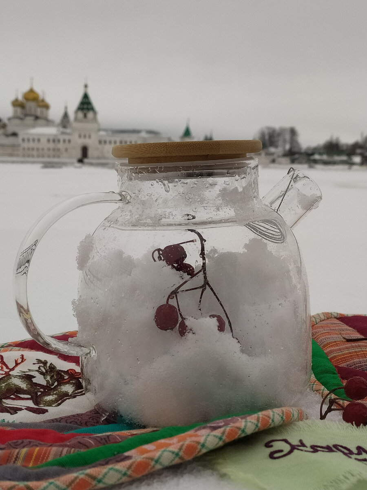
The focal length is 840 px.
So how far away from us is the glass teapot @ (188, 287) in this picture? 51.7 cm
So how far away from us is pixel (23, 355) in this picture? 67.1 cm
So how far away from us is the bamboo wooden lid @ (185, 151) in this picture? 51.3 cm
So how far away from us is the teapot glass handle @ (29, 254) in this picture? 53.7 cm
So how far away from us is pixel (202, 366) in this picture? 51.5 cm
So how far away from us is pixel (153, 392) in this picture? 52.3 cm
